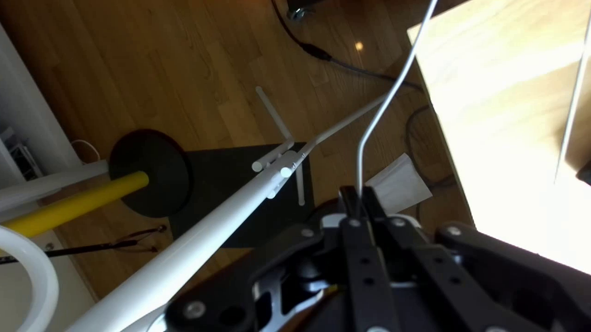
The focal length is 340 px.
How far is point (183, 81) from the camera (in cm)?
117.1
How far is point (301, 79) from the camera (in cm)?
107.6
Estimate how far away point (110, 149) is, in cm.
131.8
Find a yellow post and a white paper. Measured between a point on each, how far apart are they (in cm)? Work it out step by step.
Yellow post: at (44, 219), depth ≈ 88.2 cm
White paper: at (399, 186), depth ≈ 111.5 cm
Gap in the image plane ≈ 99.7 cm
Depth gap = 111.5 − 88.2 = 23.3 cm
Distance = √(gap in the image plane² + depth gap²) = √(99.7² + 23.3²) = 102.4 cm
